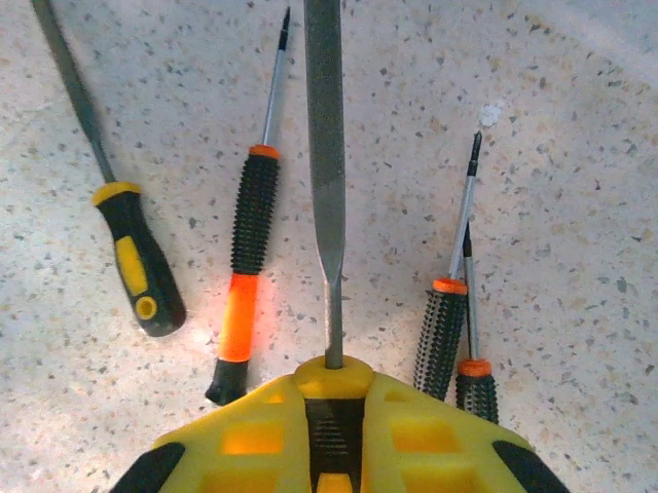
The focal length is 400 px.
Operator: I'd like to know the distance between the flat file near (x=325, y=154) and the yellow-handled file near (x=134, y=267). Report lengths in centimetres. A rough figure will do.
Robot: 10 cm
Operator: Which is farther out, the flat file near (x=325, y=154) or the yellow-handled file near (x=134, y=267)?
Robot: the yellow-handled file
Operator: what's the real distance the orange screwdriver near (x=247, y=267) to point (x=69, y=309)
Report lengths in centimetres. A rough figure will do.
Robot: 9 cm
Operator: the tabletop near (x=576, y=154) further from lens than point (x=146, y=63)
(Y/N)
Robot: N
